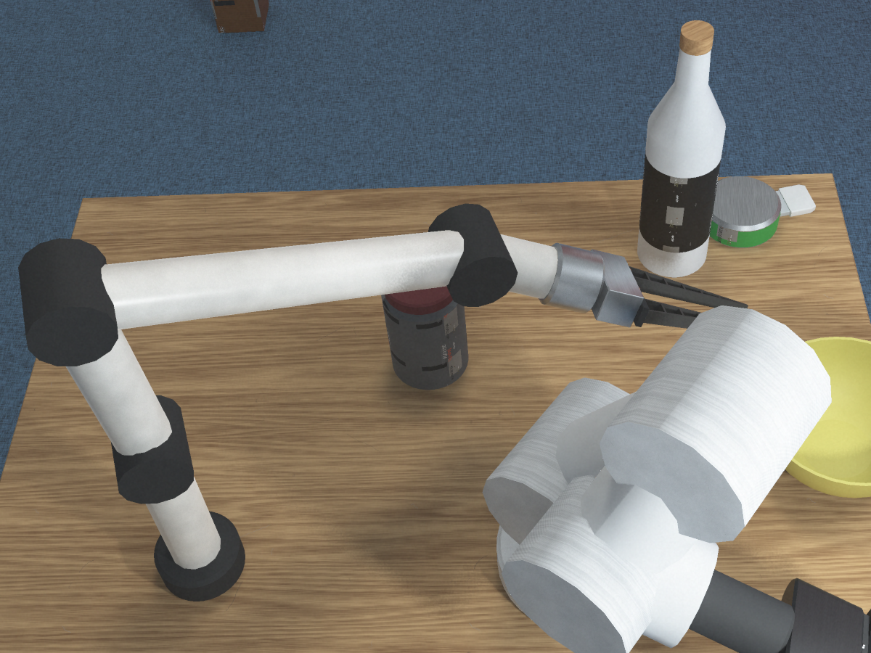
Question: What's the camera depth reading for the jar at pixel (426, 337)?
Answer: approx. 118 centimeters

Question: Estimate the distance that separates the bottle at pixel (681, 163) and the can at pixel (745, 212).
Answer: approx. 17 centimeters

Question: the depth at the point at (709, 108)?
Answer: approx. 117 centimeters

